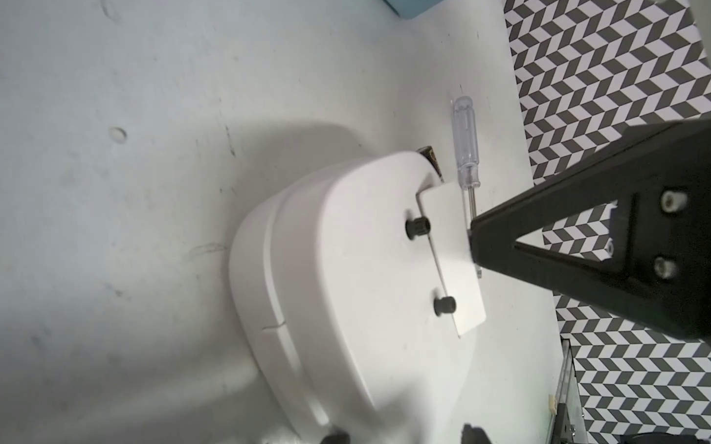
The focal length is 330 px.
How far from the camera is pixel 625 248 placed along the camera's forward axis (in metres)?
0.12

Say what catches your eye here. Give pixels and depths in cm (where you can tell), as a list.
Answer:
- alarm (378, 296): 9.7 cm
- clear-handled screwdriver (463, 146)

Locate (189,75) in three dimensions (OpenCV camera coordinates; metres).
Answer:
(-0.046, -0.038, 0.099)

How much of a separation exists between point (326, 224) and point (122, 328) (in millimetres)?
50

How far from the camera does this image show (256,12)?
4.90 inches

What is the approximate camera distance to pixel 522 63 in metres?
0.64

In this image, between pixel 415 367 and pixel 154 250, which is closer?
pixel 154 250

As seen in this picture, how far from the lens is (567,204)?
0.12 m

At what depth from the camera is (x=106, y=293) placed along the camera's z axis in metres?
0.07

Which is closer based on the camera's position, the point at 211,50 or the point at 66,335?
the point at 66,335

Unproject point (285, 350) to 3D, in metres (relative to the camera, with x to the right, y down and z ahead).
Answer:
(-0.019, 0.033, 0.087)

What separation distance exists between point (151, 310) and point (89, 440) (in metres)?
0.03

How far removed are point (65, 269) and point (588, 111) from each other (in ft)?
2.37

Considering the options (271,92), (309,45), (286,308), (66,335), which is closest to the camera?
(66,335)

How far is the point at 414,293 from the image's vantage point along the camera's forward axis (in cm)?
11.2

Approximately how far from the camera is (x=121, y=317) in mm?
73

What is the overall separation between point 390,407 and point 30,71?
11.0cm

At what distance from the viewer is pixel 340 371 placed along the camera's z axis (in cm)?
8.5
